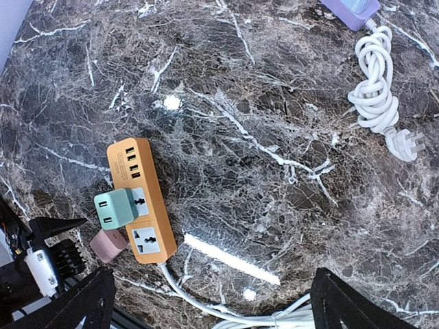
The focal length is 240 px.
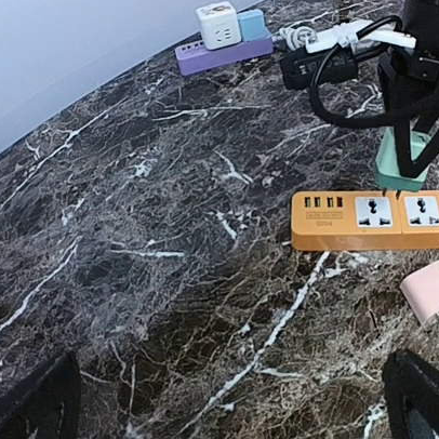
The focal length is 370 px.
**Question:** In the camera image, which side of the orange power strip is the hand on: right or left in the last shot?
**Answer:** left

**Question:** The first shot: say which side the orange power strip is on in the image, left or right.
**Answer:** left

